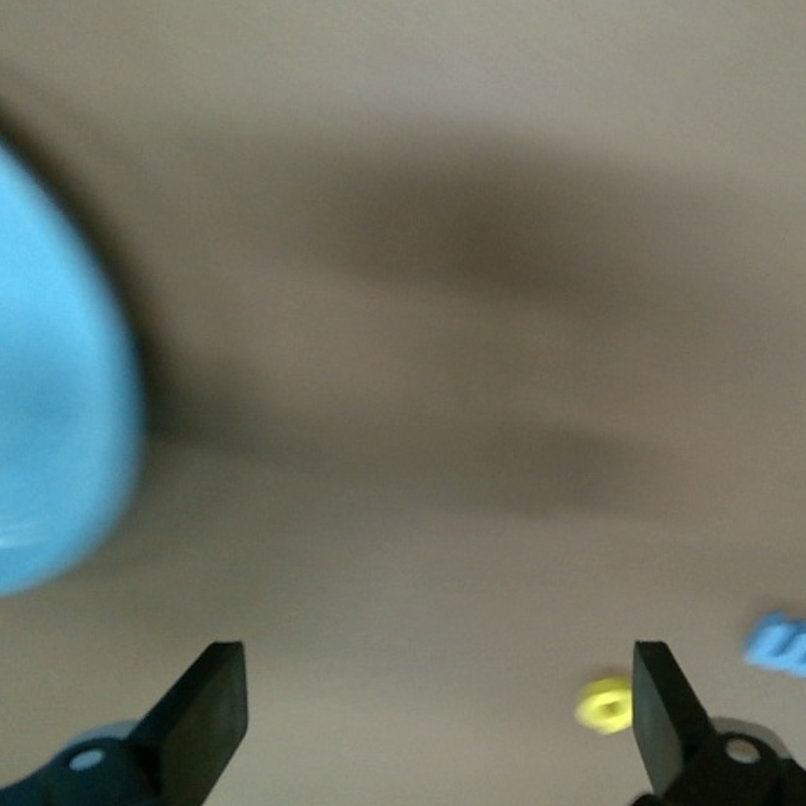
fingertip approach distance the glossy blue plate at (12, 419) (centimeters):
6
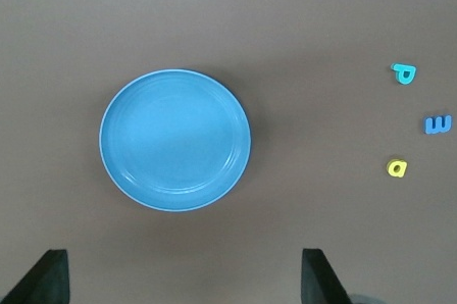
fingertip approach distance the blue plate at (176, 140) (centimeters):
37
